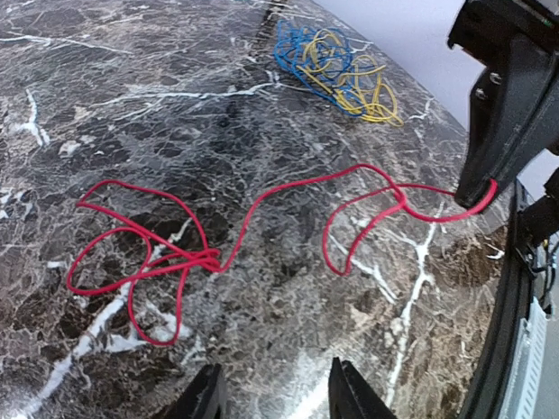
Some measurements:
What is the depth value of the spot at 263,232?
Answer: Roughly 199mm
Work out how far the spot at 426,324 is from the camera's viewpoint.
Answer: Roughly 212mm
How far do you reckon the spot at 426,324 is from the spot at 263,232?
Answer: Roughly 146mm
What's the distance to the spot at 322,117 from the camera position?
Answer: Roughly 305mm
dist the spot at 270,240 to the spot at 147,301?
Answer: Roughly 86mm
Need the closer of the spot at 410,101 and the spot at 147,301 to the camera.
Answer: The spot at 147,301
Checking: how far is the spot at 251,203 from my camera right now?
Answer: Roughly 207mm
